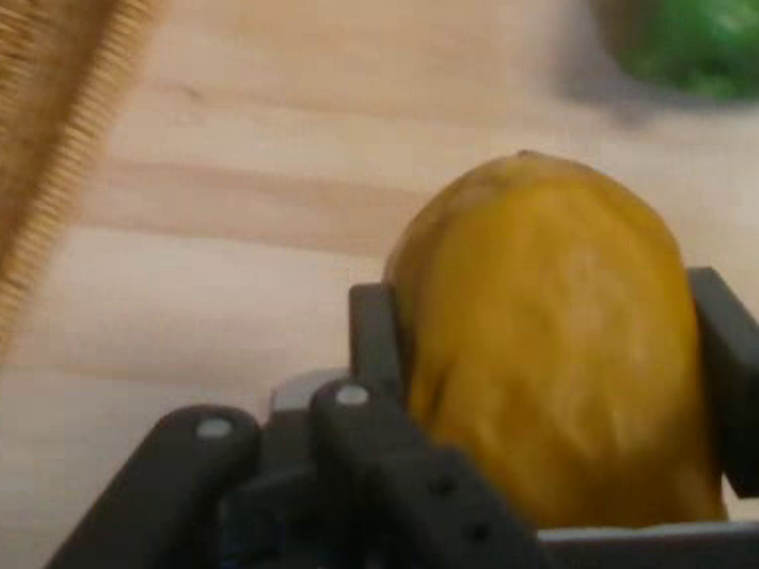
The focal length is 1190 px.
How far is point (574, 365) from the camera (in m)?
0.154
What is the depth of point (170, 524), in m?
0.116
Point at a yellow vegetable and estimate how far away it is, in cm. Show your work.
Position in the image: (543, 292)
Opposite edges: (412, 367), (696, 325)
Size in pixels = √((696 − 412)² + (367 − 325)²) = 287 px
True size ≈ 3.9 cm
Depth = focal length × true size / size in pixels = 1190 × 3.9 / 287 = 16.2 cm
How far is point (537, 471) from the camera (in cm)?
14.8
